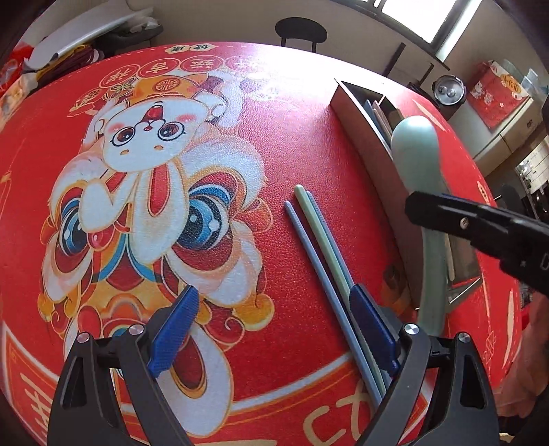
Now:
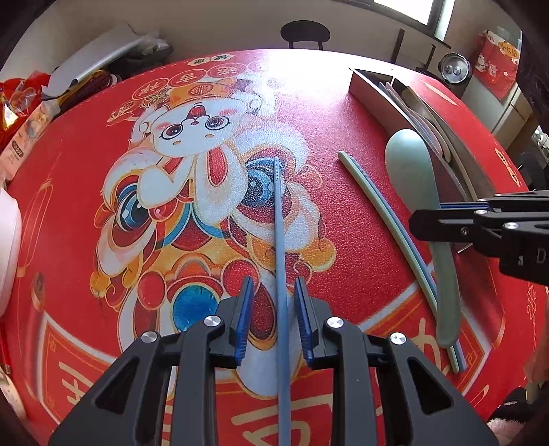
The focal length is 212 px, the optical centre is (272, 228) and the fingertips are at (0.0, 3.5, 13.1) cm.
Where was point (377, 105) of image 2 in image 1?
[357, 127]
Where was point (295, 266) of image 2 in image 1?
[227, 322]
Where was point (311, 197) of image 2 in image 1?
[256, 241]
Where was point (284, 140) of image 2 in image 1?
[239, 163]
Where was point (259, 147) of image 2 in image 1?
[209, 170]
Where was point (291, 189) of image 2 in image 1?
[234, 229]
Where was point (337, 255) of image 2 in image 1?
[275, 314]
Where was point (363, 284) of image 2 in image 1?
[299, 346]
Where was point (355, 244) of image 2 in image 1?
[297, 303]
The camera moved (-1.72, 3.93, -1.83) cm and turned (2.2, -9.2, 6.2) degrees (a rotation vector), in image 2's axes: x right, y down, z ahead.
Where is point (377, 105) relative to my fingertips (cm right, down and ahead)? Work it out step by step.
Match in image 1: (357, 127)
Lens distortion: too large to triangulate
Depth by eye ~ 20.6 cm
Right of the camera ~ 13.0 cm
Down from the camera ~ -15.2 cm
Offset = (right, down, depth) - fingertips = (13.0, -15.2, 20.6) - (0.0, 3.5, 13.1) = (13.0, -18.7, 7.5) cm
Between the fingers? no
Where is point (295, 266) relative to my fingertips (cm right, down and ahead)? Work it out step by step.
Match in image 1: (227, 322)
Lens distortion: too large to triangulate
Depth by eye ~ 13.7 cm
Right of the camera = (x - centre x) * depth / focal length = (295 - 272) * 13.7 / 212 = 1.5 cm
Down from the camera = (y - centre y) * depth / focal length = (266 - 228) * 13.7 / 212 = 2.5 cm
Offset = (right, down, depth) - fingertips = (1.5, 2.5, 13.7) - (0.0, 3.5, 13.1) = (1.5, -1.0, 0.6) cm
Between the fingers? maybe
